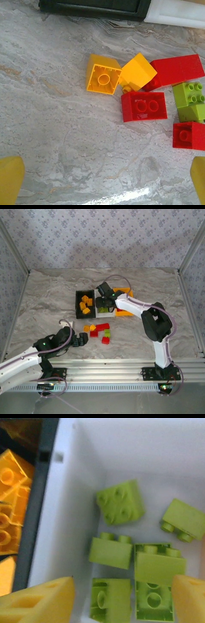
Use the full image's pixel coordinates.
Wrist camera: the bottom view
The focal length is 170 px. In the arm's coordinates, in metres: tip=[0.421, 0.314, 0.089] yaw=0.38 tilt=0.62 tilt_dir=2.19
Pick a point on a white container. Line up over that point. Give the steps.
White container: pixel (78, 512)
Going straight down, the gripper lands at: (134, 569)
Error right in the image ≈ -0.034 m
Error up in the image ≈ 0.046 m
Image right, in the arm's axes = (cos(yaw), sin(yaw)) = (cos(0.38), sin(0.38)) = (0.929, 0.371)
Image up, in the arm's axes = (-sin(yaw), cos(yaw)) = (-0.371, 0.929)
Move = error right × image right + error up × image up = -0.034 × (0.929, 0.371) + 0.046 × (-0.371, 0.929) = (-0.049, 0.030) m
Goal = tip + move = (0.421, 0.314) + (-0.049, 0.030) = (0.372, 0.344) m
Length of the move = √((-0.049)² + 0.030²) = 0.057 m
Lined up before moving (within 0.02 m)? 0.057 ≥ 0.02, so no
